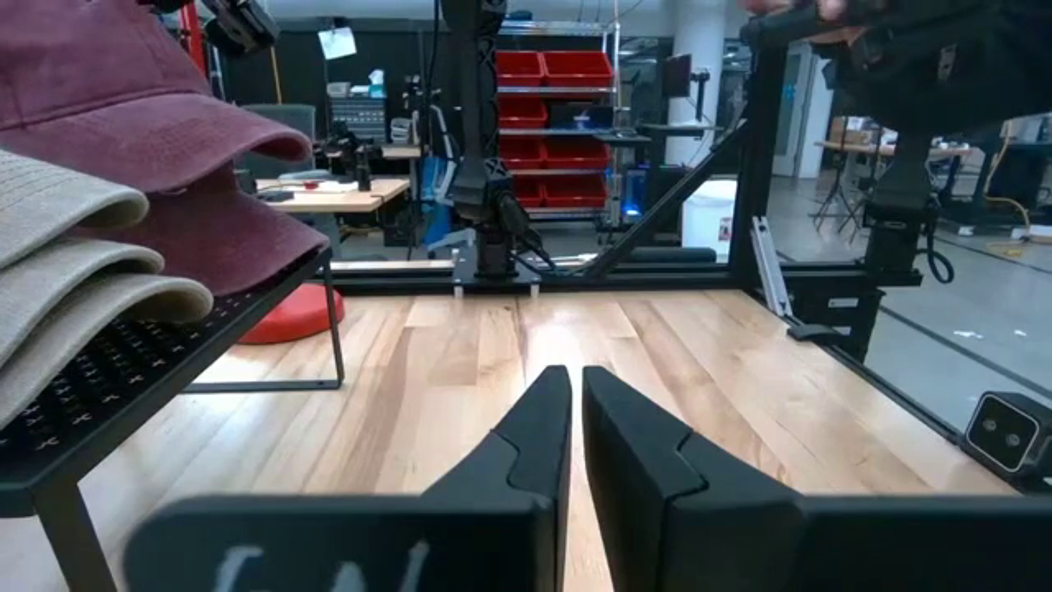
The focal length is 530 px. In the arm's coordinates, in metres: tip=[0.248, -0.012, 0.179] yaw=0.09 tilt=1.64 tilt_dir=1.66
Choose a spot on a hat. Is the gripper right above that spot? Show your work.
Hat: at (129, 87)
Where the gripper would land: below the picture
Error right in the picture ≈ -0.258 m
Error up in the picture ≈ 0.244 m
Picture right, in the arm's axes = (cos(yaw), sin(yaw)) = (cos(0.09), sin(0.09)) = (0.996, 0.090)
Picture up, in the arm's axes = (-sin(yaw), cos(yaw)) = (-0.090, 0.996)
Move = error right × picture right + error up × picture up = -0.258 × (0.996, 0.090) + 0.244 × (-0.090, 0.996) = (-0.279, 0.220) m
Target = tip + move = (0.248, -0.012) + (-0.279, 0.220) = (-0.031, 0.208) m
Distance to move = √((-0.279)² + 0.220²) = 0.355 m
Lined up (within 0.02 m)? 0.355 ≥ 0.02, so no
